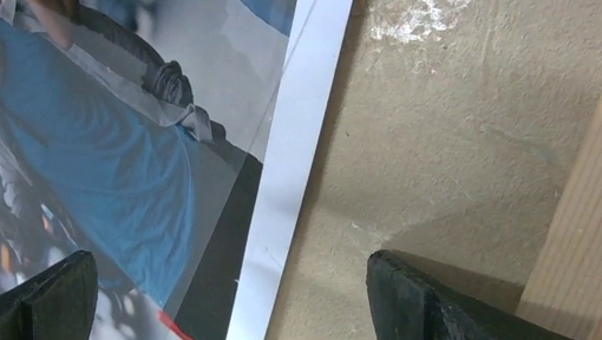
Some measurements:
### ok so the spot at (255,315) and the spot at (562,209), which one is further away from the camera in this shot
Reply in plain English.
The spot at (255,315), it's more distant.

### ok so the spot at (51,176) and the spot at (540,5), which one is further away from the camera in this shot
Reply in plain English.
The spot at (51,176), it's more distant.

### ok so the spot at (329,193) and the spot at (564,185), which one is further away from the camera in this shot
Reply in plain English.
The spot at (329,193), it's more distant.

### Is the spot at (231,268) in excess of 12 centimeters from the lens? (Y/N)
Y.

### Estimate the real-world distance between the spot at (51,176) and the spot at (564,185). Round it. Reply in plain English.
Roughly 20 centimeters.

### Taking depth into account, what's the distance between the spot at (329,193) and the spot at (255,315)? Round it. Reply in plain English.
I'd say 6 centimeters.

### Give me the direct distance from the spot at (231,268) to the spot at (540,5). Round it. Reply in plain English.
They're about 12 centimeters apart.

